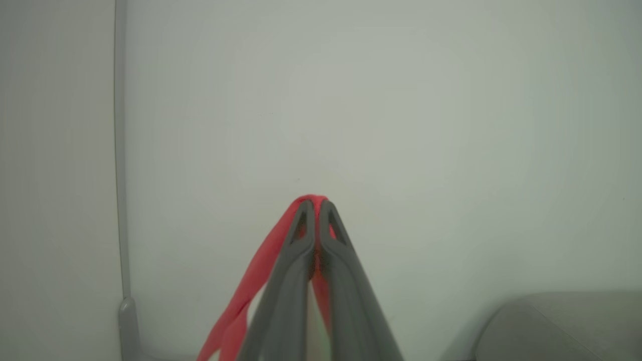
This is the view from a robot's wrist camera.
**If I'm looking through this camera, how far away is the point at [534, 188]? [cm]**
55.4 cm, roughly.

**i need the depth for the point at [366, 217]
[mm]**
I'd say 528 mm.

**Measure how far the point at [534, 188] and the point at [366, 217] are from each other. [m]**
Just about 0.404 m.

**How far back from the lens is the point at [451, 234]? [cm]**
It's roughly 56.1 cm from the lens.

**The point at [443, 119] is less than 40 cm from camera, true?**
No

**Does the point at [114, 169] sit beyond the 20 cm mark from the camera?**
Yes

